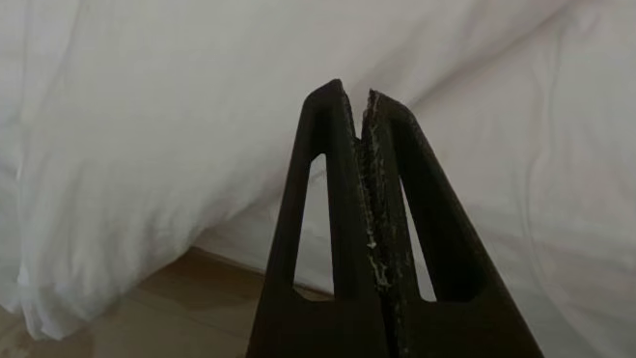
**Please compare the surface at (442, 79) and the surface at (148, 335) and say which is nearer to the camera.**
the surface at (442, 79)

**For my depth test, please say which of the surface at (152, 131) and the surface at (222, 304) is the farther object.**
the surface at (222, 304)

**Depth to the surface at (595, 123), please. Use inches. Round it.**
15 inches

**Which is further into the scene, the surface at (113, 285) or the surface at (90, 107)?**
the surface at (113, 285)

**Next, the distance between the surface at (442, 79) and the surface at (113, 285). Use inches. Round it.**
13 inches

